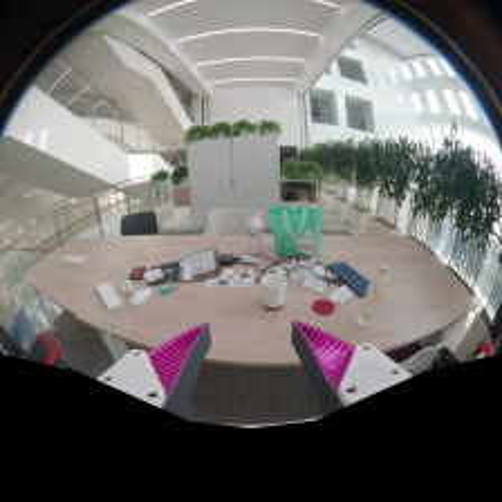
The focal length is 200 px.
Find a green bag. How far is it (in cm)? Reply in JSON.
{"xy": [294, 227], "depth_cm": 98.3}
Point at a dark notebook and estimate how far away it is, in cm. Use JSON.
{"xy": [350, 279], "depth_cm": 80.3}
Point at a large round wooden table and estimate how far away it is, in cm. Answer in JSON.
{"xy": [225, 326], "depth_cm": 60.9}
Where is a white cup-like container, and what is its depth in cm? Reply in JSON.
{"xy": [274, 287], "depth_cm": 63.4}
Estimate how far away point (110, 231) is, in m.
3.593
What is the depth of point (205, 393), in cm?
107.1
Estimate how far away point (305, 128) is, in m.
6.153
